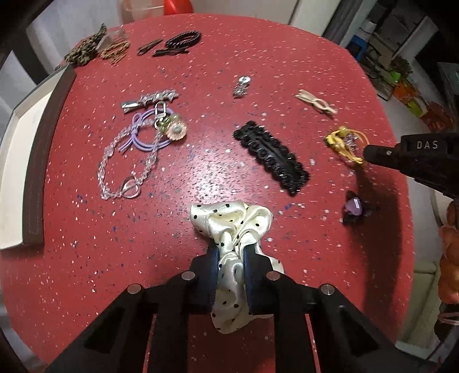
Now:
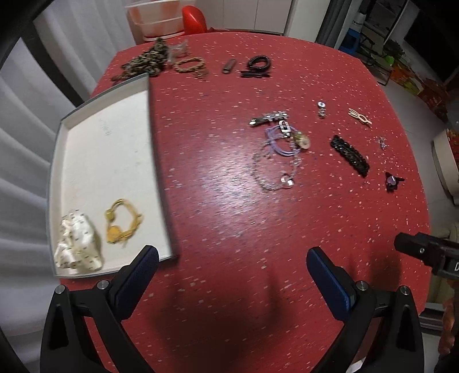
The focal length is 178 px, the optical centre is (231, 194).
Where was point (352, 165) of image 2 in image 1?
[270, 172]
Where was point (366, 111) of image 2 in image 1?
[334, 99]
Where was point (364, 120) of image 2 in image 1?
[324, 106]
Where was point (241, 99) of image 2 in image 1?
[135, 82]
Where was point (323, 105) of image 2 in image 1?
[246, 80]
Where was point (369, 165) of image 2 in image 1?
[310, 176]
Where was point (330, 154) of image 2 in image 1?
[228, 150]
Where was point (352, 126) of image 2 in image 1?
[297, 112]
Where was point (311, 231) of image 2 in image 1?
[153, 268]
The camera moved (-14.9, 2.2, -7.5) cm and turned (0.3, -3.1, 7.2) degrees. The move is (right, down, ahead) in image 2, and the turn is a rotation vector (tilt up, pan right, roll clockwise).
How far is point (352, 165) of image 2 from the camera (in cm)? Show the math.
In image 1: (270, 172)
Lens distortion: too large to triangulate
Depth ~ 23.0 cm
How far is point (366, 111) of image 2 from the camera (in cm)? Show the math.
In image 1: (334, 99)
Lens distortion: too large to triangulate
Depth ~ 26.8 cm
